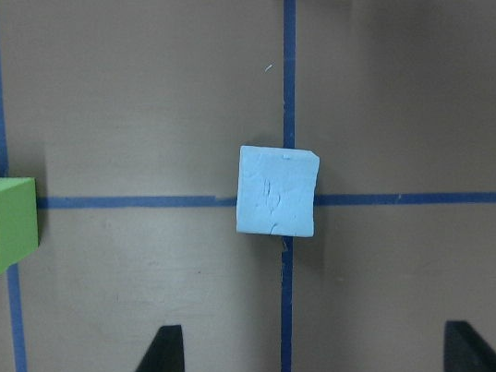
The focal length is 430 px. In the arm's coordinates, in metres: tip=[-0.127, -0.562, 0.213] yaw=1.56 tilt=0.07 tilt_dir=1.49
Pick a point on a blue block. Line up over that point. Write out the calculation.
Blue block: at (276, 176)
Going straight down, the gripper lands at: (279, 229)
Error right in the image ~ -0.002 m
Error up in the image ~ 0.041 m
Image right, in the arm's axes = (cos(yaw), sin(yaw)) = (cos(1.56), sin(1.56)) = (0.011, 1.000)
Image up, in the arm's axes = (-sin(yaw), cos(yaw)) = (-1.000, 0.011)
Move = error right * image right + error up * image up = -0.002 * (0.011, 1.000) + 0.041 * (-1.000, 0.011) = (-0.041, -0.002) m
New position = tip + move = (-0.127, -0.562) + (-0.041, -0.002) = (-0.168, -0.564) m
Distance to move = sqrt((-0.041)**2 + (-0.002)**2) = 0.041 m
Lined up before the move (within 0.02 m)? 0.041 >= 0.02, so no
